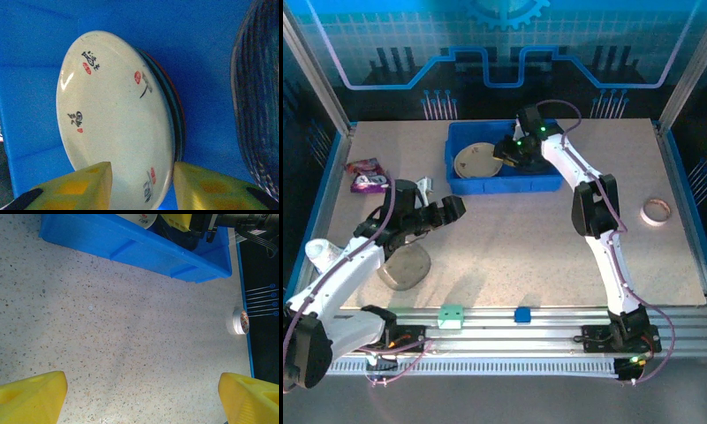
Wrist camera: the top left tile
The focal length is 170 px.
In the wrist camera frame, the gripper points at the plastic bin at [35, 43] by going up.
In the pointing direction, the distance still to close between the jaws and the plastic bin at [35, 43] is 4.8 in.
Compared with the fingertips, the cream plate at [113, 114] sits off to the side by 1.0 in to the left.
